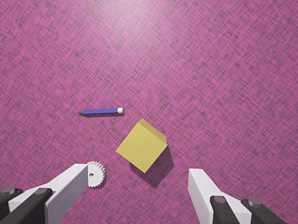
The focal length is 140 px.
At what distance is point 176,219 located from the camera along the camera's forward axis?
27.0 centimetres

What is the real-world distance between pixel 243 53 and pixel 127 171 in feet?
0.966

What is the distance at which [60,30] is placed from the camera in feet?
0.858

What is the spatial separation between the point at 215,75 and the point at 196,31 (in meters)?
0.081

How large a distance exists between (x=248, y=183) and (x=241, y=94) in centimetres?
16.4

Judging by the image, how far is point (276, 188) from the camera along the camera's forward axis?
253 millimetres

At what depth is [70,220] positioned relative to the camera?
0.285m

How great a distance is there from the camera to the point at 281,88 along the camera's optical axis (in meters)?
0.241

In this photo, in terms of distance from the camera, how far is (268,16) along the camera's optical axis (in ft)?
0.774

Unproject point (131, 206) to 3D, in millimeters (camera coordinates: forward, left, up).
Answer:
(274, 35, -185)

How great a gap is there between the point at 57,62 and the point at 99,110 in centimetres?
11.9

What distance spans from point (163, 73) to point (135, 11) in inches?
4.56

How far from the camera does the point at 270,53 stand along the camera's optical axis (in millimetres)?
239

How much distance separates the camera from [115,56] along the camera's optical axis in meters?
0.258

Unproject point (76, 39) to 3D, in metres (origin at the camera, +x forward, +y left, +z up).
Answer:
(0.261, 0.129, 0.130)

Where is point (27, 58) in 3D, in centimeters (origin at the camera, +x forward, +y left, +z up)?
(26.9, 22.2, 9.7)

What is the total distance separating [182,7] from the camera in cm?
24.4

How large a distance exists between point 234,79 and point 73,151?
32.2 centimetres
